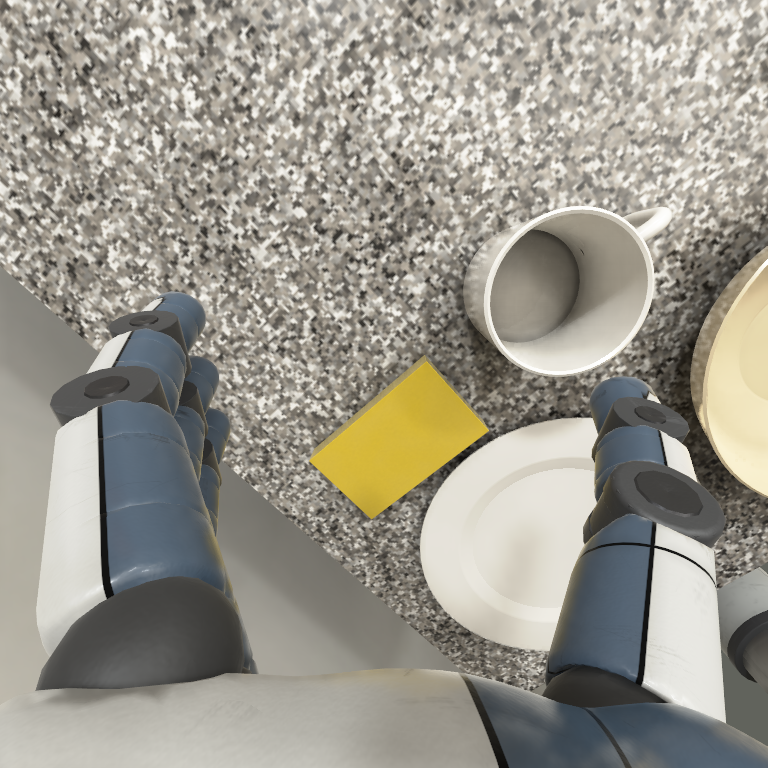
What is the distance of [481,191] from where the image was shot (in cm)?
31.2

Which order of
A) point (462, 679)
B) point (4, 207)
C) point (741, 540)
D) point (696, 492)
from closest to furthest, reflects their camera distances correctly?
point (462, 679)
point (696, 492)
point (4, 207)
point (741, 540)

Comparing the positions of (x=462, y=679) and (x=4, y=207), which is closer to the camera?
(x=462, y=679)

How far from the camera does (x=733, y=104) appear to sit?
289 mm

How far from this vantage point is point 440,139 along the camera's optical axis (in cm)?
30.1

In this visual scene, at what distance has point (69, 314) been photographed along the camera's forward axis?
0.353 metres

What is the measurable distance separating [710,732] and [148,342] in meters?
0.110

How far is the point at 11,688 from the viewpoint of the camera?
373mm

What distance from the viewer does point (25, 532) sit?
46.4 centimetres

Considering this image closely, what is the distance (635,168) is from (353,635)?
34.49 inches

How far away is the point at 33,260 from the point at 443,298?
1.218ft

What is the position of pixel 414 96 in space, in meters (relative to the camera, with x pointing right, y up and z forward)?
(0.024, 0.224, 0.293)

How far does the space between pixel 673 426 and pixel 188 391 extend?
140 mm

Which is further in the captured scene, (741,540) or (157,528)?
(741,540)

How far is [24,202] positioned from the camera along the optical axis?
32.5 cm

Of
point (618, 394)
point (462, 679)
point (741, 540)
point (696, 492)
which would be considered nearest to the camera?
point (462, 679)

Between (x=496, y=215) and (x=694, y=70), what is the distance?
171mm

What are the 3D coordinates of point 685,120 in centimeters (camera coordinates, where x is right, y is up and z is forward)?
(23.5, 20.5, 29.3)

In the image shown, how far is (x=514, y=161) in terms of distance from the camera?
1.000ft

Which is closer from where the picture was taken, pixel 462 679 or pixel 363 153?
pixel 462 679

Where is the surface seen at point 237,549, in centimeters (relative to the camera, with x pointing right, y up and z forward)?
(-26.9, -30.4, 69.2)

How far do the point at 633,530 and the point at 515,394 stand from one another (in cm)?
30.2

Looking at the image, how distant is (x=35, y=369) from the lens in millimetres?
618
